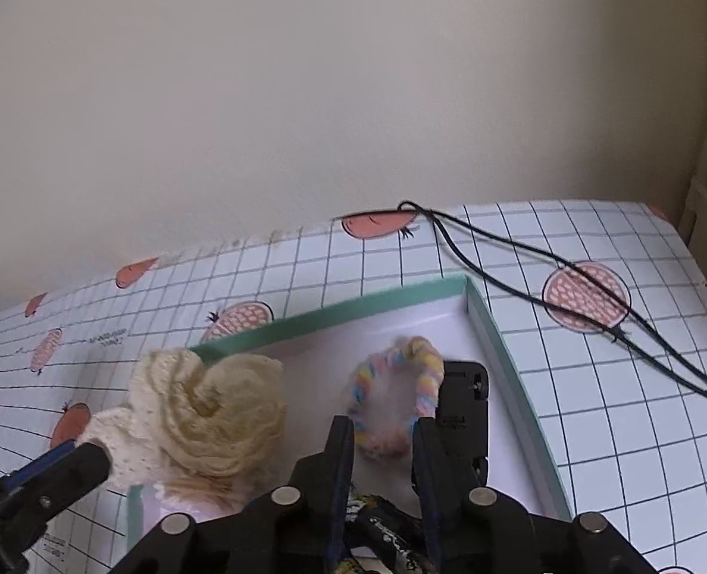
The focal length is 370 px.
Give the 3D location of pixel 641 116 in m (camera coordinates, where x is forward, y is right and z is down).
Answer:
(0.245, 0.272, -0.180)

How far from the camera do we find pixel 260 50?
26.7cm

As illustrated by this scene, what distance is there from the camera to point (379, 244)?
29.4 centimetres

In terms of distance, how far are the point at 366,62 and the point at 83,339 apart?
40.1cm

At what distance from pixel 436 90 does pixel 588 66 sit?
14.4 cm

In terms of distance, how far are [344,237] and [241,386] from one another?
0.179m

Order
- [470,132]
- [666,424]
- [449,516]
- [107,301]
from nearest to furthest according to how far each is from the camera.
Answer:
1. [449,516]
2. [666,424]
3. [470,132]
4. [107,301]

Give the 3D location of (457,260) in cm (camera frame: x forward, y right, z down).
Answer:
(26.4, 7.6, -2.0)

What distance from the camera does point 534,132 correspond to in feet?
0.960

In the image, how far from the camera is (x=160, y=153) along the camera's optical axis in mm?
344

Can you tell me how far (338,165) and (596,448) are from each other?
320 mm

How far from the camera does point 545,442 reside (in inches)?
5.25

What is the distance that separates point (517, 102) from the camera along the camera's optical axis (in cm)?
27.5

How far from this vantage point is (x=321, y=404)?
0.678ft

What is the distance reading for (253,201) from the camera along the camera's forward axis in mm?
386

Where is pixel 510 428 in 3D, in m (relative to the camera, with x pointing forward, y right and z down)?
(0.168, 0.082, 0.073)

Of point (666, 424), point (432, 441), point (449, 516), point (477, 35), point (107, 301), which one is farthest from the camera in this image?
point (107, 301)

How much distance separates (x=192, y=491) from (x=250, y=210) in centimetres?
30.7

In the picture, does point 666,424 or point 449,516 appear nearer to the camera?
point 449,516

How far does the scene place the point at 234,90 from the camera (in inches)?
11.62

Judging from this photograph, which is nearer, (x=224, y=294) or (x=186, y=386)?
(x=186, y=386)

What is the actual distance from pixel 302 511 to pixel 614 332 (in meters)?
0.209
